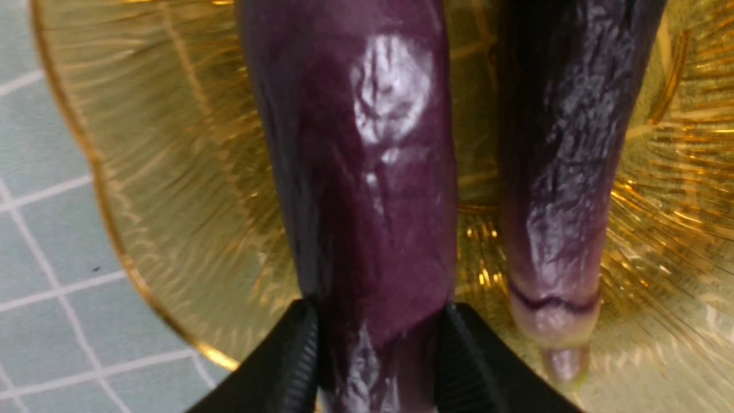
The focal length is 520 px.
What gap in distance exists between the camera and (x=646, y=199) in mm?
162

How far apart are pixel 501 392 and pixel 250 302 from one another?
5.43 inches

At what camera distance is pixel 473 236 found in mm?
176

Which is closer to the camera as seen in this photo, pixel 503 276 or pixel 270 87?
pixel 270 87

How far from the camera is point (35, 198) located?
20.5cm

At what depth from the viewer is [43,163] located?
0.199 m

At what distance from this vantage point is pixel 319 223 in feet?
0.310

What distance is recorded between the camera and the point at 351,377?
0.099 m

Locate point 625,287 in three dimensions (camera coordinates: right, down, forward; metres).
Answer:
(0.085, 0.024, 0.172)

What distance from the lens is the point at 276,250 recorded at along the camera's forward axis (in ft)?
0.615

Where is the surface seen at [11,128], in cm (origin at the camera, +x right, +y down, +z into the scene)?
(-13.6, -3.2, 19.7)

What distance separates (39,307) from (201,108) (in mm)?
126

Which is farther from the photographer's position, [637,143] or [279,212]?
[279,212]

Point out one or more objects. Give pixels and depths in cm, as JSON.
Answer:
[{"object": "slim glossy purple eggplant", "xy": [356, 172], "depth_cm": 8.9}]

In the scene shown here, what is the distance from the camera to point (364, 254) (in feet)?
0.304

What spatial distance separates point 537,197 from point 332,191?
2.41 inches

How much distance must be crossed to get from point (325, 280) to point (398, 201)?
0.021 m

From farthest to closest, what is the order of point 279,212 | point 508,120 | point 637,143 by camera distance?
point 279,212 > point 637,143 > point 508,120
